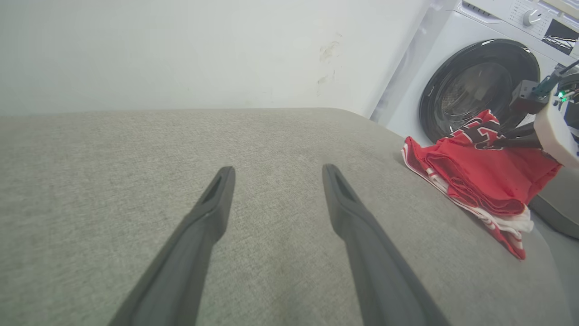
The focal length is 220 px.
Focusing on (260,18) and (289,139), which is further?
(260,18)

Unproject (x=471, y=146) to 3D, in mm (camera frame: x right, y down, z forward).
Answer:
(271, -14, 328)

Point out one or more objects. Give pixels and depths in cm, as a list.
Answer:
- white washing machine [479, 85]: 91.7 cm
- garment [479, 181]: 30.2 cm
- pale wall [181, 50]: 42.0 cm

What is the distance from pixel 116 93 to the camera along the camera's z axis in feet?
1.264

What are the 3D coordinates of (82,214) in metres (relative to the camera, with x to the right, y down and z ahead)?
(-0.127, 0.036, 0.129)

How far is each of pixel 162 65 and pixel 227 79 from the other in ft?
0.461

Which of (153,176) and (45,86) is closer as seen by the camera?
(153,176)

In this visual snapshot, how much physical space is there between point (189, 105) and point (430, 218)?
0.485m

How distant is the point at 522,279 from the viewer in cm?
22.5

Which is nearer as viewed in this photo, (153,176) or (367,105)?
(153,176)

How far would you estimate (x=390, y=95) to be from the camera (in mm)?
1026

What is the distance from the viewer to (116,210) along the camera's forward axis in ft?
0.453

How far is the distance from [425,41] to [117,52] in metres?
1.024

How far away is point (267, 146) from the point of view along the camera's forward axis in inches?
10.62

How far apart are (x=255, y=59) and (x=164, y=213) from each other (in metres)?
0.473

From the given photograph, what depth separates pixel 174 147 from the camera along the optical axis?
21.6cm

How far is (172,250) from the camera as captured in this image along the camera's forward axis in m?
0.061

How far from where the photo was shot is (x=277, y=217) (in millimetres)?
177
